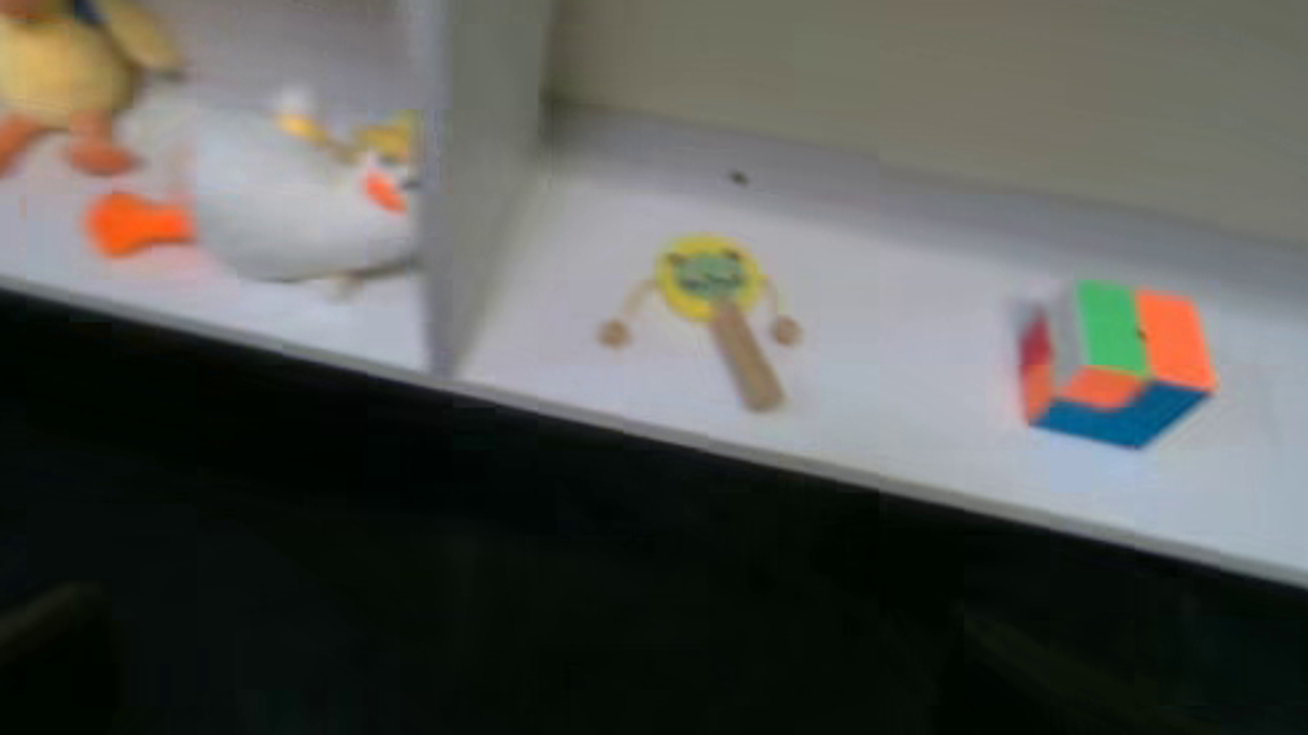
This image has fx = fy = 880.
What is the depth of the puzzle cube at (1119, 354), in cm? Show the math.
True size ≈ 6.7 cm
Edges: (1103, 439), (1132, 287)
Size in pixels = sqrt((1132 - 1103)^2 + (439 - 287)^2) = 155 px
Depth = focal length * true size / size in pixels = 880 * 6.7 / 155 = 38.0 cm
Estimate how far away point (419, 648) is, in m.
0.41
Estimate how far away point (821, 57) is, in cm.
44.6
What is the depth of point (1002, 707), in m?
0.08
